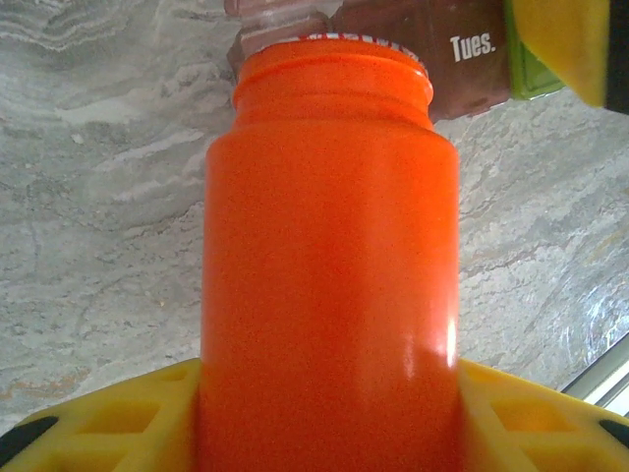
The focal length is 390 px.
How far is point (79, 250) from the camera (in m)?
0.115
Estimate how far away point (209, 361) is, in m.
0.067
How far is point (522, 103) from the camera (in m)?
0.156
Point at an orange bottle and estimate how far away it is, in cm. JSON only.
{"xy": [328, 349], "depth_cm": 5.9}
